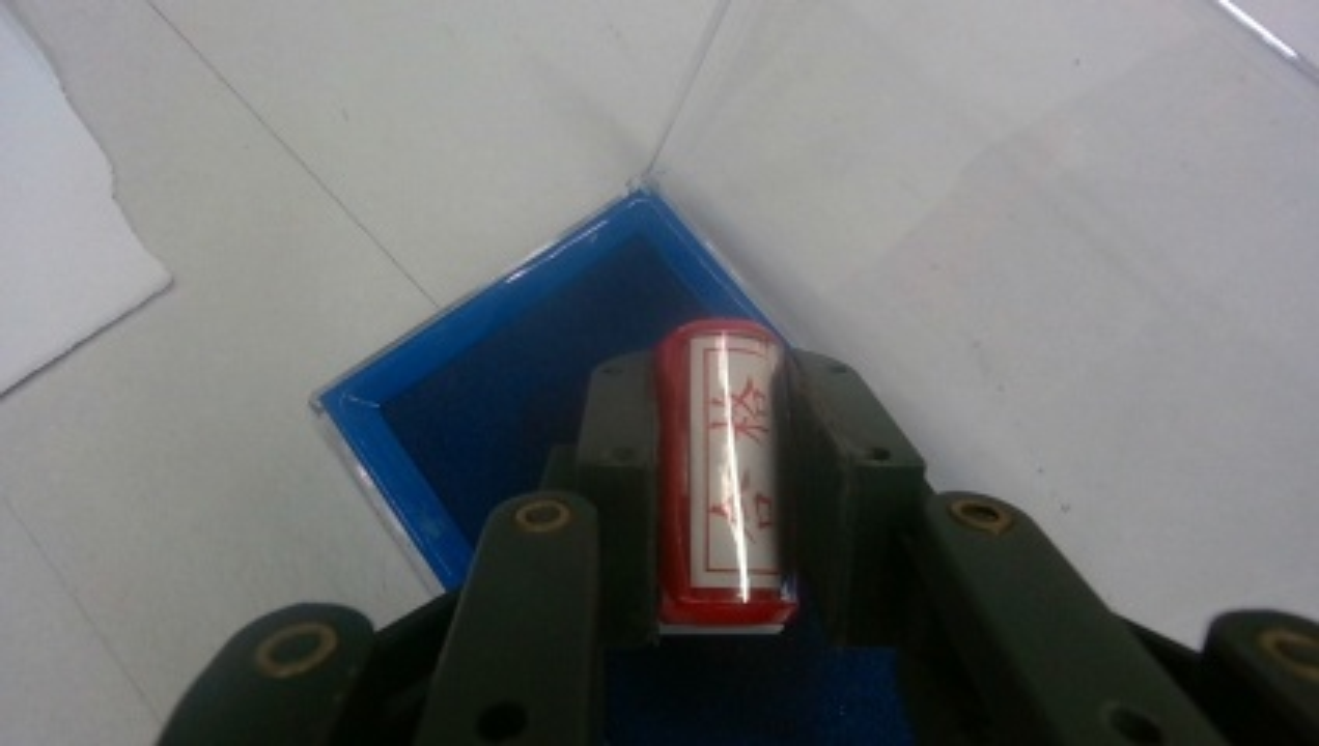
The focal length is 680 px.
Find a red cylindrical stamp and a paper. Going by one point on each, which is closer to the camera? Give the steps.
Red cylindrical stamp: pixel (720, 355), depth ≈ 9.4 cm
Paper: pixel (79, 271), depth ≈ 15.5 cm
Compare the depths: 9.4 < 15.5
Closer: red cylindrical stamp
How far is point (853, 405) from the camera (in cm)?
8.5
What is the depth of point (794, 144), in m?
0.178
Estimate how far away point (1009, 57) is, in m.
0.192
